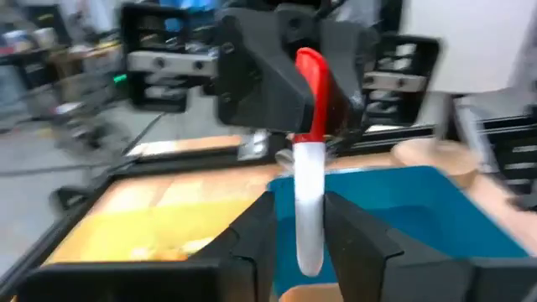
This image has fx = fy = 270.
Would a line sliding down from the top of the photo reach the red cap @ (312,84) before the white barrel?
yes

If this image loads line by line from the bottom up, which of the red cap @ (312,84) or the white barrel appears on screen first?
the white barrel

